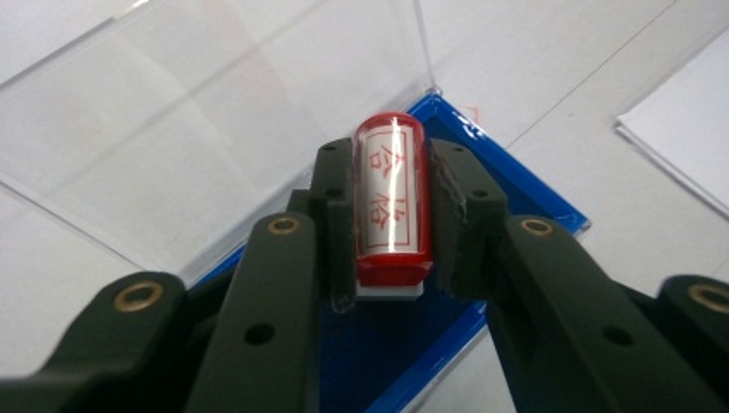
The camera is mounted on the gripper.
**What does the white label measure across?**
About 1.5 cm

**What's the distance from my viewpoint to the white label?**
About 10.2 cm

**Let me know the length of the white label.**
About 3.6 cm

